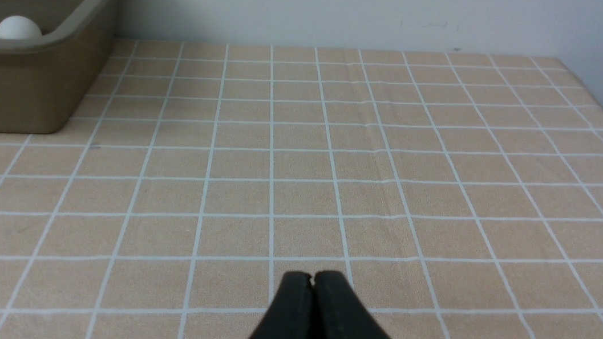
| the point at x=407, y=0 vs the point at x=118, y=280 depth delta | 24cm. |
| depth of the point at x=181, y=45 | 56cm. |
| d(the point at x=1, y=48, the point at x=492, y=322) | 34cm. |
